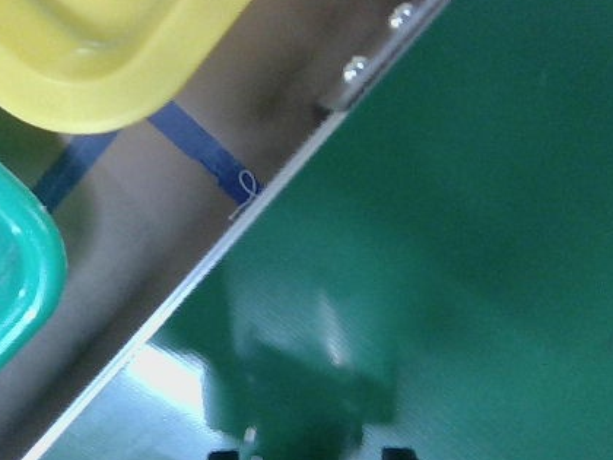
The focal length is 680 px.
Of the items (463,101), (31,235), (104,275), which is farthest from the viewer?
(104,275)

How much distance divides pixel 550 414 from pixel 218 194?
0.12 metres

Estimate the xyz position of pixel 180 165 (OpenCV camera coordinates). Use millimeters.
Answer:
(-40, -21, 216)

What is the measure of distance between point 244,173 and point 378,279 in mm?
78

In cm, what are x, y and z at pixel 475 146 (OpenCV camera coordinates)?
(3.6, -1.8, 15.0)

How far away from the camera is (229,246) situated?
152 mm

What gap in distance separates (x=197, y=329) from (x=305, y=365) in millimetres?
27

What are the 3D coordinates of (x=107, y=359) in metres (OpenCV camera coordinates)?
(-0.069, 0.045, 0.231)

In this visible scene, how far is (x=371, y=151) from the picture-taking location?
0.489 feet

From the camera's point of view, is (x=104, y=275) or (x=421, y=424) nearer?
(x=421, y=424)

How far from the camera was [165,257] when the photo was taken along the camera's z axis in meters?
0.22

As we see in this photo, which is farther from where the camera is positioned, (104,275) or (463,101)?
(104,275)

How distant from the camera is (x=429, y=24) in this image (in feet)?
0.47

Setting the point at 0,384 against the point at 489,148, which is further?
the point at 0,384

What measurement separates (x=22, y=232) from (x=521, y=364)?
14.0cm

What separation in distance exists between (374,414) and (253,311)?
0.127 feet

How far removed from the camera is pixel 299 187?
5.91 inches

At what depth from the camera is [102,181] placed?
0.22m

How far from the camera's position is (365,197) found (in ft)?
0.50

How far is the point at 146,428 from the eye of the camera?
0.16 metres

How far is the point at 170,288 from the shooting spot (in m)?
0.23

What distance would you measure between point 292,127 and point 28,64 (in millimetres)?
80

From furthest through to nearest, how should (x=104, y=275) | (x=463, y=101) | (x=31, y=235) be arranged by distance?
(x=104, y=275) > (x=31, y=235) > (x=463, y=101)
